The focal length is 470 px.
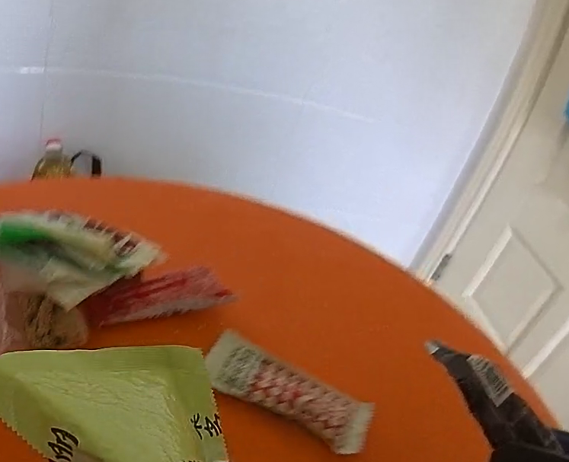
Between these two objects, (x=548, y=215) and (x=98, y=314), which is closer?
(x=98, y=314)

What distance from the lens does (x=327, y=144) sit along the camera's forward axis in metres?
1.187

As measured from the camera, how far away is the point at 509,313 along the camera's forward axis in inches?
47.24

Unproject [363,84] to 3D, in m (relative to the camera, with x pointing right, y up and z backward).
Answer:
(0.200, 0.356, -1.120)

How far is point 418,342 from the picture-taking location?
303 millimetres

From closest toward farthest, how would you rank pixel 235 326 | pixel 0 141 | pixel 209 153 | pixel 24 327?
pixel 24 327
pixel 235 326
pixel 0 141
pixel 209 153

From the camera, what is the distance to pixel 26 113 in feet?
2.806

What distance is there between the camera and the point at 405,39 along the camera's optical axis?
1082mm

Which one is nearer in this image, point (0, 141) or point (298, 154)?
point (0, 141)

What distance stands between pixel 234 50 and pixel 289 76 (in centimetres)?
14.0

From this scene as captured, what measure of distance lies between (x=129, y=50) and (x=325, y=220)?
0.692 m

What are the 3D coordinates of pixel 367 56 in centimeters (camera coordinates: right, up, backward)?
(20.9, 41.5, -107.9)

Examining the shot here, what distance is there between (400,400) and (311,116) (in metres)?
0.947

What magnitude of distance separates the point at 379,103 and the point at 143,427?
1171mm

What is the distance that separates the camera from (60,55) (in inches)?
32.50

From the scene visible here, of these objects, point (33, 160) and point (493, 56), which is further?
point (493, 56)

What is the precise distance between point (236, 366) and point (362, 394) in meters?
0.070

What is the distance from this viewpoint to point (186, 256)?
285 mm

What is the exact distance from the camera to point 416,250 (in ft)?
5.054

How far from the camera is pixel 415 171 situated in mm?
1335

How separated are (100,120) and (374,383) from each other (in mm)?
865

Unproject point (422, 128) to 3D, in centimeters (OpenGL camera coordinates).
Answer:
(37.7, 28.8, -125.4)

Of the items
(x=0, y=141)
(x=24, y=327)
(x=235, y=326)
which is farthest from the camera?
(x=0, y=141)
